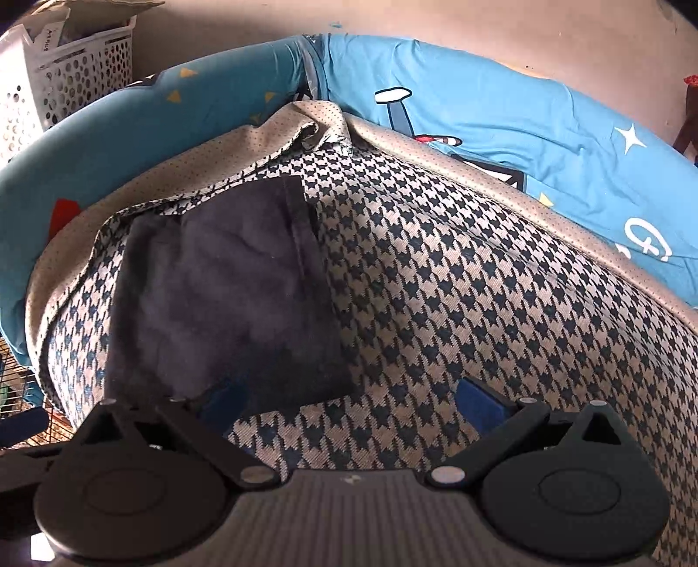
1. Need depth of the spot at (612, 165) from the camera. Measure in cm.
27.8 cm
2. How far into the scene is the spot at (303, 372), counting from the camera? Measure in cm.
20.3 cm
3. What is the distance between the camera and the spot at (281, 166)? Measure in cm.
40.4 cm
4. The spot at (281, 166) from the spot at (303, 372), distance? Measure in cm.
30.9 cm
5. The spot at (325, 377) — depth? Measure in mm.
202 mm
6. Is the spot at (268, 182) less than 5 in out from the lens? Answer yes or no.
no
